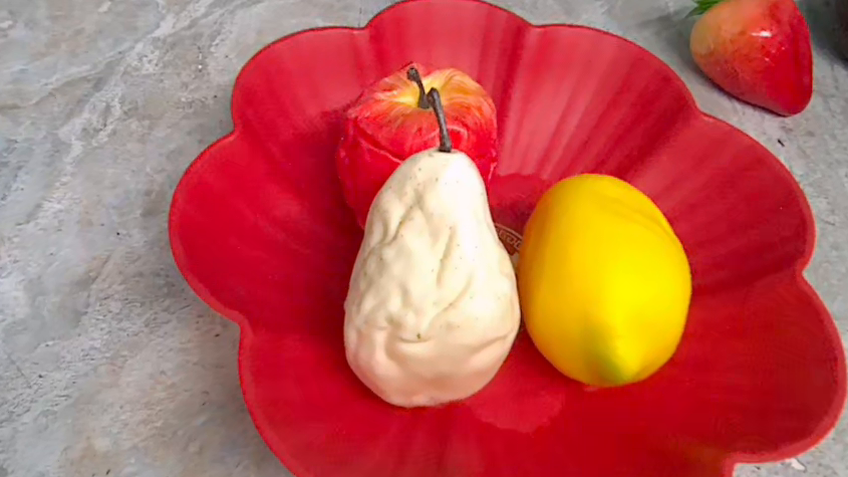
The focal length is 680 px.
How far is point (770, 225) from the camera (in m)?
0.28
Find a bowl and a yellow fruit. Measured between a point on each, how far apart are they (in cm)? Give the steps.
Bowl: at (593, 474), depth ≈ 23.1 cm
Yellow fruit: at (600, 261), depth ≈ 23.8 cm
Offset in the image plane ≈ 6.8 cm
Depth offset = 23.8 - 23.1 = 0.7 cm
Distance = √(offset in the image plane² + depth offset²) = √(6.8² + 0.7²) = 6.8 cm
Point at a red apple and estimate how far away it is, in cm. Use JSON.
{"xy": [385, 123], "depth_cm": 26.3}
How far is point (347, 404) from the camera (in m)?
0.24
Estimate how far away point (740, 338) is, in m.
0.26
